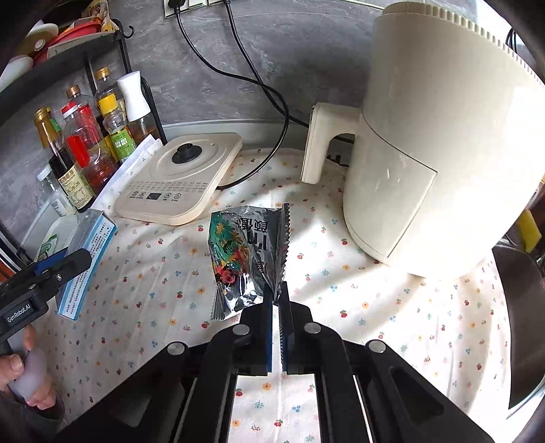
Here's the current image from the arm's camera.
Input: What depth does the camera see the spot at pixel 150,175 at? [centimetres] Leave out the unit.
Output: 31.2
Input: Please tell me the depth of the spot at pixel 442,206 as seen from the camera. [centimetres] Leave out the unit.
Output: 11.6
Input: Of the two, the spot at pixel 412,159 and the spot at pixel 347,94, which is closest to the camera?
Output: spot at pixel 412,159
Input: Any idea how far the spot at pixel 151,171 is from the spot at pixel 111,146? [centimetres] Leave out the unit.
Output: 13.0
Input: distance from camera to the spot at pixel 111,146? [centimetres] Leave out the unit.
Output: 31.6
